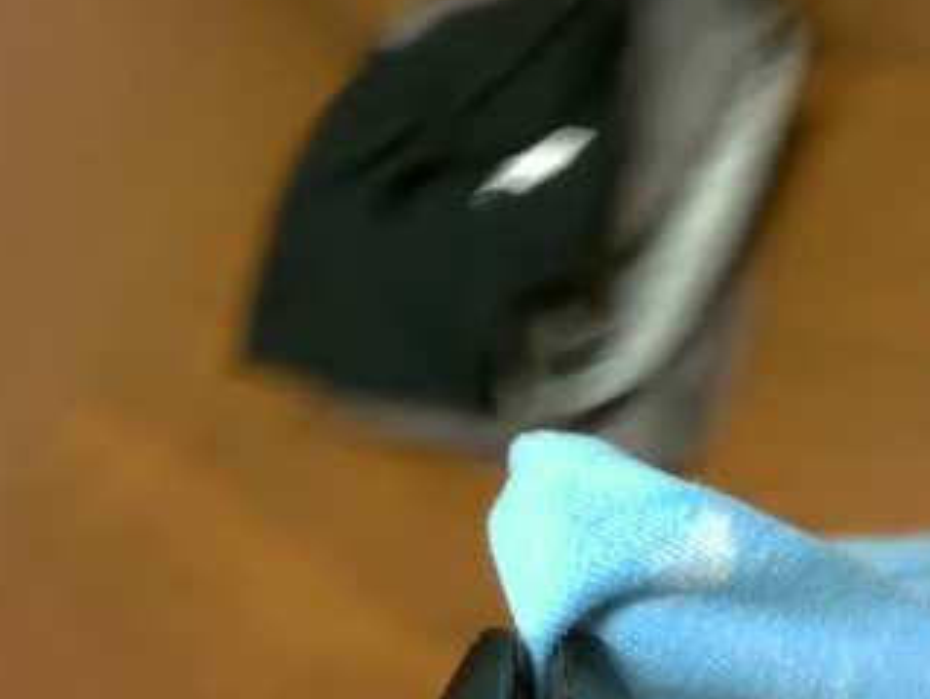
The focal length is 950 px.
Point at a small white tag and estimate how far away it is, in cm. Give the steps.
Position in the image: (548, 159)
Opposite edges: (472, 203), (591, 129)
Size in the image = √((591 − 472)² + (203 − 129)²) = 140 px
True size ≈ 6.4 cm
Depth = focal length × true size / size in the image = 950 × 6.4 / 140 = 43.4 cm
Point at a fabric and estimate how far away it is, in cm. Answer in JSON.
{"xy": [448, 197], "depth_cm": 45.3}
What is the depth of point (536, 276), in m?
0.390
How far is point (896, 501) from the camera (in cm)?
35.9
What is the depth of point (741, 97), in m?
0.432
